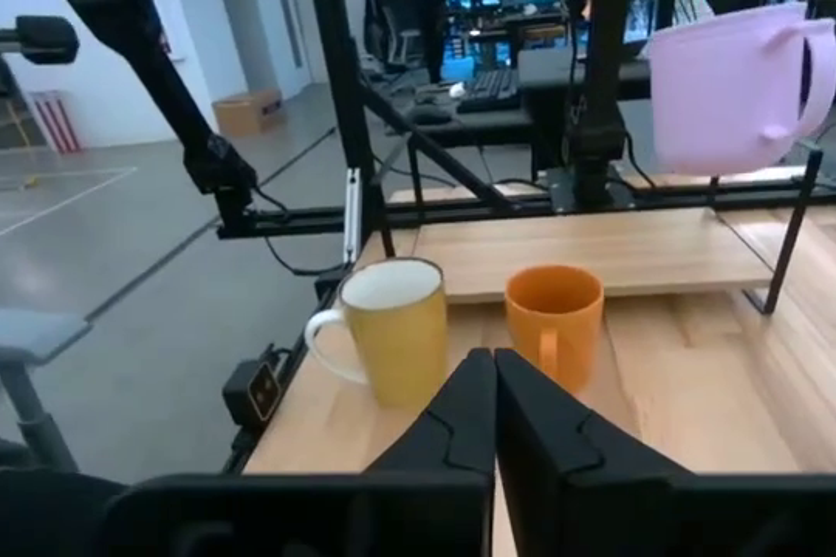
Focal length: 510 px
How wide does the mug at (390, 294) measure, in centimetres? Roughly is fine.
Just about 12 centimetres.
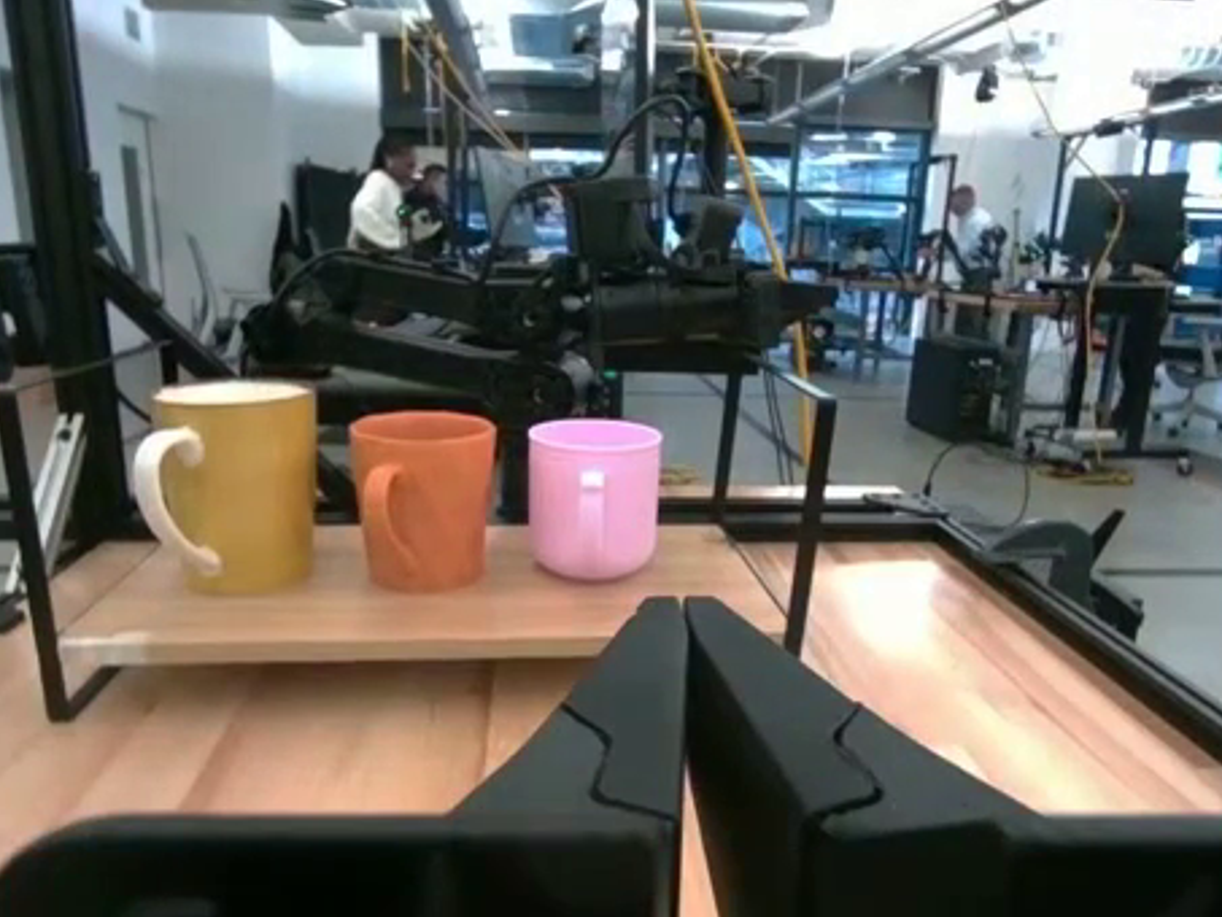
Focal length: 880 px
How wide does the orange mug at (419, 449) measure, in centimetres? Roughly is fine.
Just about 8 centimetres.
